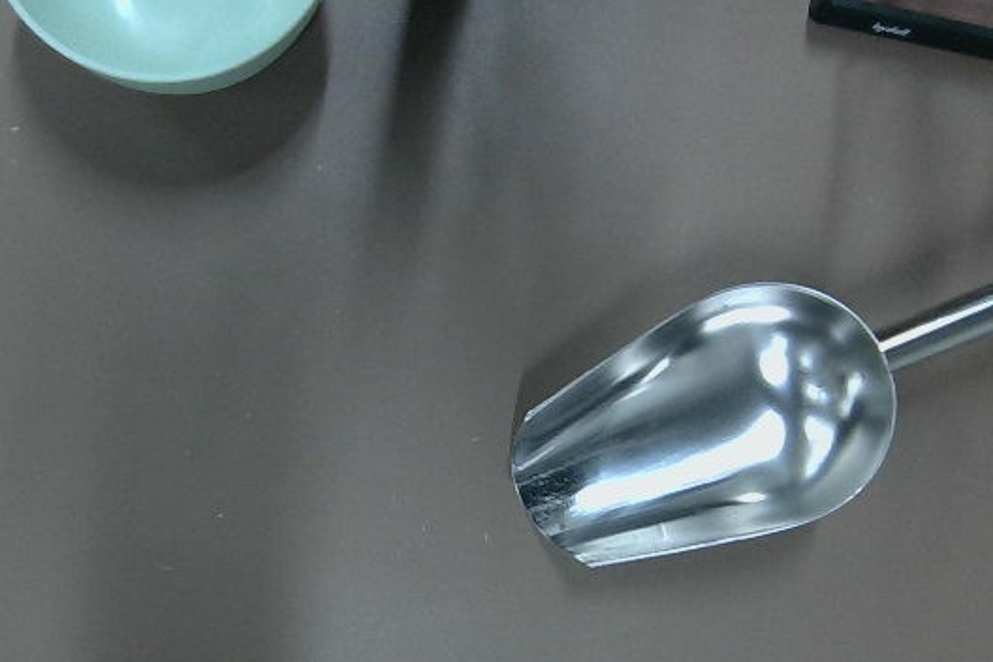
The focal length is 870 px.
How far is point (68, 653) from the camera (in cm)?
37.0
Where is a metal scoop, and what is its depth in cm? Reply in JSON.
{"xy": [740, 420], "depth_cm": 34.8}
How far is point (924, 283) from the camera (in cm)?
38.1
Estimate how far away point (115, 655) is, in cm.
37.1
